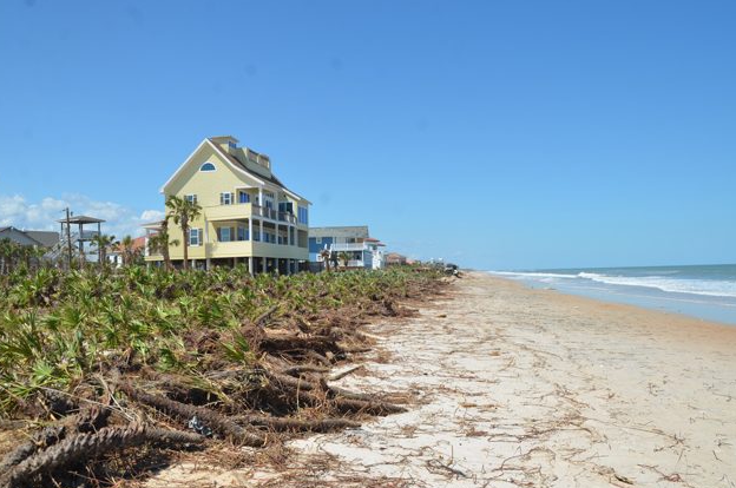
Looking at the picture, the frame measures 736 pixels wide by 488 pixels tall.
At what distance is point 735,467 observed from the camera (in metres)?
3.95

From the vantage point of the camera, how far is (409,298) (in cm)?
2322

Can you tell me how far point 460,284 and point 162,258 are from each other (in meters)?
26.8

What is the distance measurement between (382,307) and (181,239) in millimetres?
27534

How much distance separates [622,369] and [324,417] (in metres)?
5.44

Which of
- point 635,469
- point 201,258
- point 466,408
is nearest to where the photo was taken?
point 635,469

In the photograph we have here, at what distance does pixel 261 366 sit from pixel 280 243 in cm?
4043

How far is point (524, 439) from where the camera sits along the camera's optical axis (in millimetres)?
4506

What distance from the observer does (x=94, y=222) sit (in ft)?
145

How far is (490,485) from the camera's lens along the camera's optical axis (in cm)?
356

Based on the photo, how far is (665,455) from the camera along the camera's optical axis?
164 inches

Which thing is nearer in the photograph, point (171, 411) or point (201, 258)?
point (171, 411)

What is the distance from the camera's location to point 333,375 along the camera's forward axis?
21.4ft

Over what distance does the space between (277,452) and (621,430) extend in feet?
10.5

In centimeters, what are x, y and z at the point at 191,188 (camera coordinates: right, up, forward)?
(-1384, 438, 3978)

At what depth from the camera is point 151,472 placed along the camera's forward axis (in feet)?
11.6

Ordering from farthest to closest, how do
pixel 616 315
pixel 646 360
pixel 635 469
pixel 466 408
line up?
1. pixel 616 315
2. pixel 646 360
3. pixel 466 408
4. pixel 635 469

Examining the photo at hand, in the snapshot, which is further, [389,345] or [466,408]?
[389,345]

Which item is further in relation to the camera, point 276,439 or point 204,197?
point 204,197

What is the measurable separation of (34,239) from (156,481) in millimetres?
69934

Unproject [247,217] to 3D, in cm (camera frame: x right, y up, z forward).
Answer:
(-876, 191, 3669)

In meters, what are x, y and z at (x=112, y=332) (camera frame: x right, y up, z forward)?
(-2.84, -0.99, 5.64)

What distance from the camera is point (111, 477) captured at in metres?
3.32
